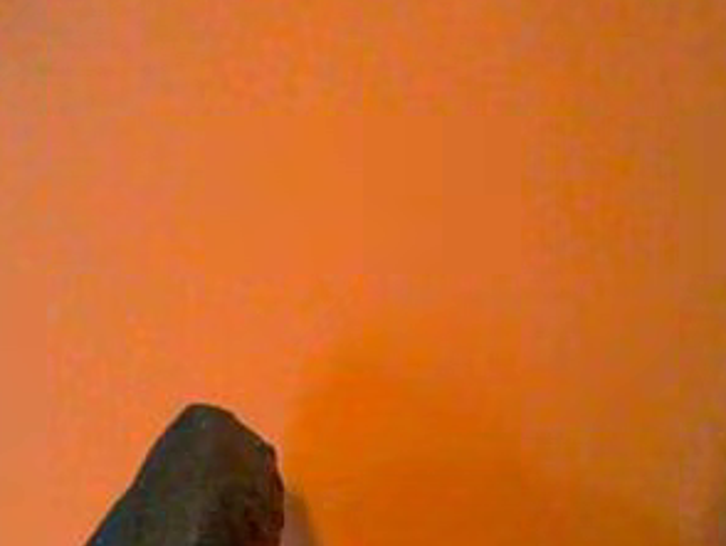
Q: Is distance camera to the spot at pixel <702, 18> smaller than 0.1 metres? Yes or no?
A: Yes.
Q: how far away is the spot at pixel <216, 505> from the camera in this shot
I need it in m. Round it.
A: 0.08 metres.
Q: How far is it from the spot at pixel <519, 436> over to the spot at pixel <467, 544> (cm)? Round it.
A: 1 centimetre.
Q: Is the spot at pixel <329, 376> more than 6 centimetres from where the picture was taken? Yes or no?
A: Yes.
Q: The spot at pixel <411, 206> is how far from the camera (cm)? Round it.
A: 11 centimetres.
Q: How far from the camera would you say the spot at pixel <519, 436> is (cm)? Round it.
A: 8 centimetres.
